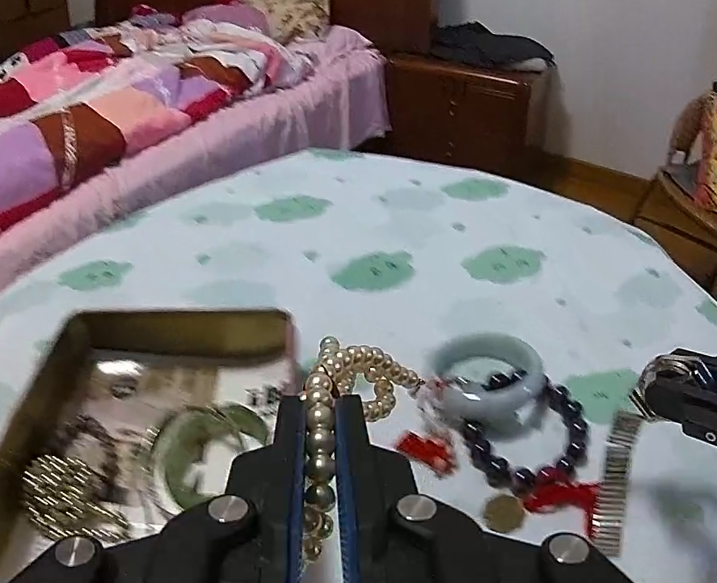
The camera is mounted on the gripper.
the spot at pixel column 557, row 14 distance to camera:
62.8 inches
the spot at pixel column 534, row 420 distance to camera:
11.1 inches
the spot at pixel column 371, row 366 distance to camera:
5.6 inches
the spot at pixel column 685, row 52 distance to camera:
56.1 inches
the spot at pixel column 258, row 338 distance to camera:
12.2 inches
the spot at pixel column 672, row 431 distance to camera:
10.3 inches
